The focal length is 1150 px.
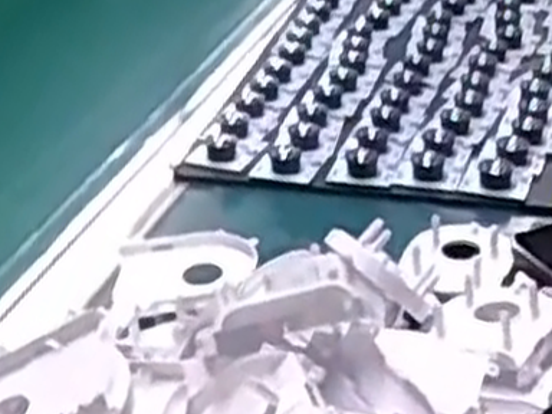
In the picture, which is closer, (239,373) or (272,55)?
(239,373)

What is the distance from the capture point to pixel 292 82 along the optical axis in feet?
2.88

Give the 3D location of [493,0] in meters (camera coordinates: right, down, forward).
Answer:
(0.186, -0.176, 0.977)

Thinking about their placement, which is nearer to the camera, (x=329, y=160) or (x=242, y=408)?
(x=242, y=408)

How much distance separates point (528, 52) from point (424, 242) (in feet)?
0.94

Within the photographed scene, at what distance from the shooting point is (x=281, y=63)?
2.911ft

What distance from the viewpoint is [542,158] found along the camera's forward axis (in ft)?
2.48

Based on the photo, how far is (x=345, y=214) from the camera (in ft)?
2.45

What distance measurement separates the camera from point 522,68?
87.2 cm

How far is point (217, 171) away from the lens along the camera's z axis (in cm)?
78.3

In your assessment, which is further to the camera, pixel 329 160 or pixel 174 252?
pixel 329 160

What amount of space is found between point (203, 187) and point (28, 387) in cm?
30.6

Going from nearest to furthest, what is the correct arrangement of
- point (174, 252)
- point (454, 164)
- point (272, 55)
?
point (174, 252) < point (454, 164) < point (272, 55)

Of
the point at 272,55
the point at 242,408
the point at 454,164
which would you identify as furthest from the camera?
the point at 272,55

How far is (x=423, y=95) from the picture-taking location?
2.773ft

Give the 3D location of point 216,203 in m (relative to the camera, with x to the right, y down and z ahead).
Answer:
(-0.040, -0.002, 0.766)

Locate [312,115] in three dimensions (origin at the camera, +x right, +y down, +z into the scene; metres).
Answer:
(0.026, -0.064, 0.800)

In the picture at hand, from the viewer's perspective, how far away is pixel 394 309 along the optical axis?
57.0cm

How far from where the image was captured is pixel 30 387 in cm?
48.3

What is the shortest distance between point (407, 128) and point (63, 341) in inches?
14.84

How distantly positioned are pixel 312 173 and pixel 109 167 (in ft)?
0.48

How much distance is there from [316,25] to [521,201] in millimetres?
304

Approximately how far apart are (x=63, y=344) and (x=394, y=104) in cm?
39.1
